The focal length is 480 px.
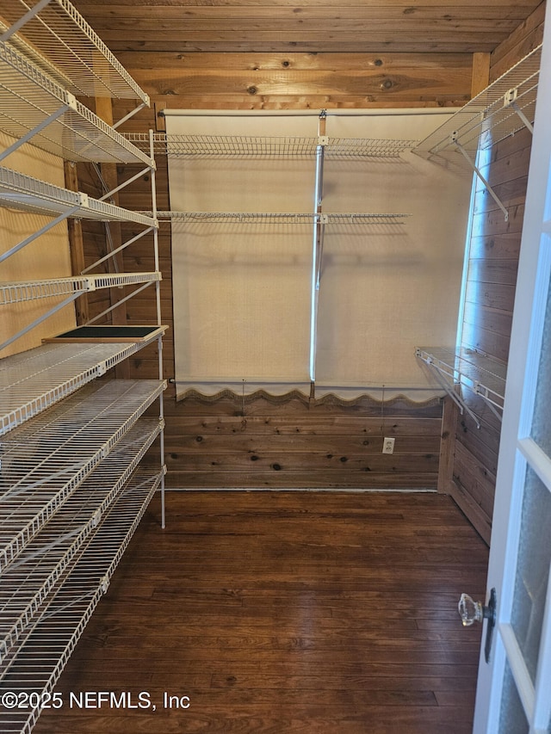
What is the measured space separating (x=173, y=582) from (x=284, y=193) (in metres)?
1.95

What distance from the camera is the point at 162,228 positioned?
2.60 metres

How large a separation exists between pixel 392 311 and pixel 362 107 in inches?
41.8

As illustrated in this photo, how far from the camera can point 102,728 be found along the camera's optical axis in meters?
1.42

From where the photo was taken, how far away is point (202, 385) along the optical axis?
8.98ft

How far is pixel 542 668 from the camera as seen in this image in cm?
60

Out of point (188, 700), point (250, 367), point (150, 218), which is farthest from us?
point (250, 367)

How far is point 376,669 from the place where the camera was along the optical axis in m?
1.63

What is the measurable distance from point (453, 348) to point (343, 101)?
142 cm

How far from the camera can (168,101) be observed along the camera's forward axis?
246 centimetres

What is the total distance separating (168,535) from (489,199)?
2275 mm

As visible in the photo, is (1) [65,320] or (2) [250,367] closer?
(1) [65,320]

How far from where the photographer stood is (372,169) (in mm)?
2508

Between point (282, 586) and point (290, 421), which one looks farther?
point (290, 421)

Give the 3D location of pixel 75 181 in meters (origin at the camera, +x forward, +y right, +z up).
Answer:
(2.18, -0.90, 0.84)

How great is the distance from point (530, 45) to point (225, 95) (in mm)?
1400

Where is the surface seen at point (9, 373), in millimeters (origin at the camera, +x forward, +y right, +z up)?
(1441, -792, -21)

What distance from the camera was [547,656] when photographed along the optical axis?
0.59 meters

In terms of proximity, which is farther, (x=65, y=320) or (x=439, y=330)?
(x=439, y=330)

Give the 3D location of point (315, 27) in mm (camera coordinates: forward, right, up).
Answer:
(2213, 183, 1554)

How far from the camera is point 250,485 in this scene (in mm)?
2850

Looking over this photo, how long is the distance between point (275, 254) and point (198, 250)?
417 mm

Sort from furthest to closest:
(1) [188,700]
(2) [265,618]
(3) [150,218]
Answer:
1. (3) [150,218]
2. (2) [265,618]
3. (1) [188,700]
